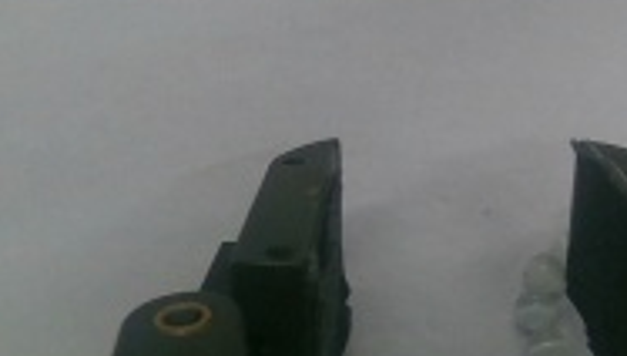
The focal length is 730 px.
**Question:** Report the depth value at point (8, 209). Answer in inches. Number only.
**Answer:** 4.8

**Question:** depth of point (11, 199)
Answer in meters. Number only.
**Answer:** 0.124

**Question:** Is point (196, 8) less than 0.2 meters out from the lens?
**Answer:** Yes

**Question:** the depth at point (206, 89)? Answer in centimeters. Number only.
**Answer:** 13.1

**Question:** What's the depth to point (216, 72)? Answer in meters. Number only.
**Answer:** 0.132

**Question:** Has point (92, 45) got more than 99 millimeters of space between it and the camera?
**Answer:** Yes

